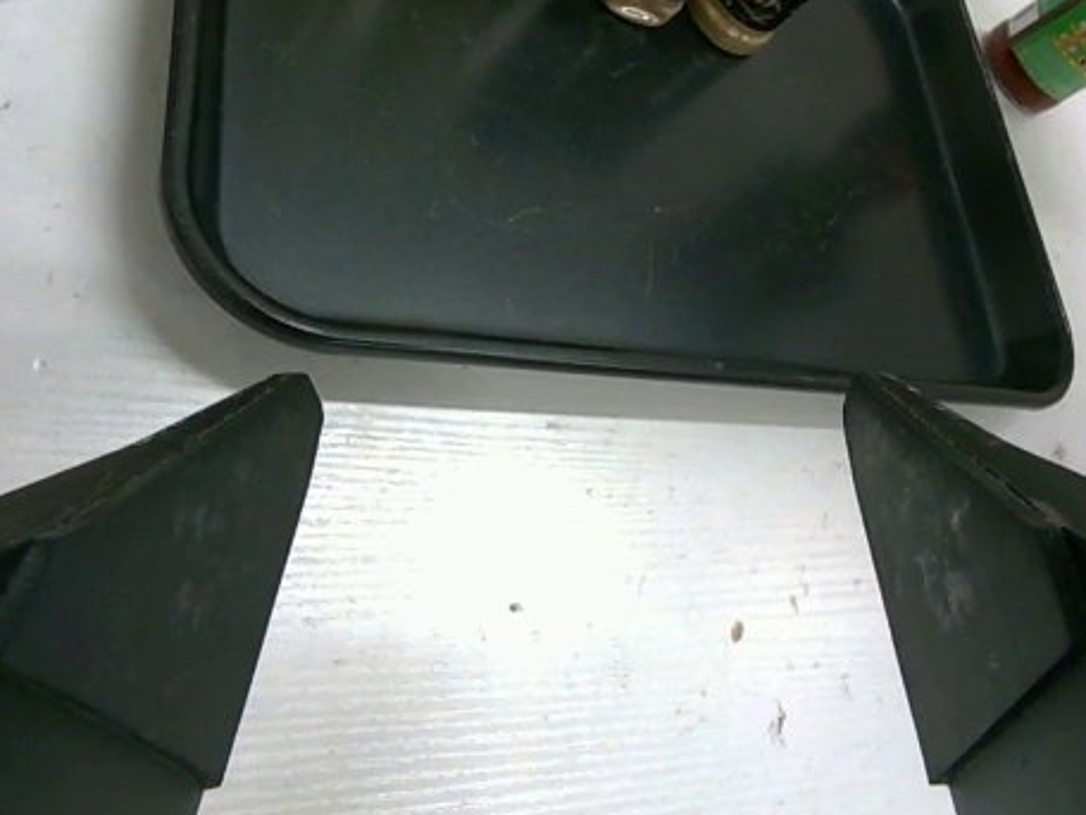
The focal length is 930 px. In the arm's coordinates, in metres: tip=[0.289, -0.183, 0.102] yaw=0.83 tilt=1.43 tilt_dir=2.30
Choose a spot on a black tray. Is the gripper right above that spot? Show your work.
Black tray: pixel (429, 158)
Spot straight below the gripper: (366, 522)
Error right in the image: about 0.003 m
Error up in the image: about 0.104 m
Image right, in the arm's axes = (cos(yaw), sin(yaw)) = (cos(0.83), sin(0.83)) = (0.675, 0.738)
Image up, in the arm's axes = (-sin(yaw), cos(yaw)) = (-0.738, 0.675)
Move = error right * image right + error up * image up = 0.003 * (0.675, 0.738) + 0.104 * (-0.738, 0.675) = (-0.075, 0.072) m
New position = tip + move = (0.289, -0.183) + (-0.075, 0.072) = (0.214, -0.111) m
Distance to move = sqrt((-0.075)^2 + 0.072^2) = 0.104 m
Lined up (within 0.02 m)? 0.104 >= 0.02, so no
